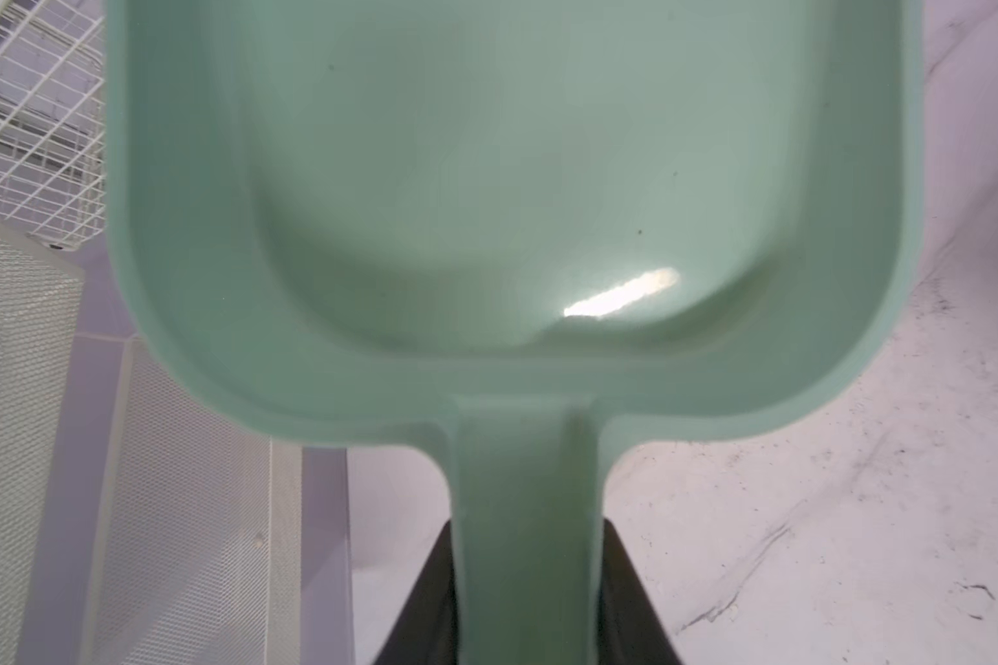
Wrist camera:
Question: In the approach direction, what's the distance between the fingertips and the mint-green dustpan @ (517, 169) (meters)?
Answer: Around 0.036 m.

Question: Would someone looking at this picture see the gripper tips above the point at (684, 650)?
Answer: Yes.

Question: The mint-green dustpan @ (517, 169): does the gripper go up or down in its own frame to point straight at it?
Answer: Up.

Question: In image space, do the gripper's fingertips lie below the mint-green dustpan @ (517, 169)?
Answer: Yes.

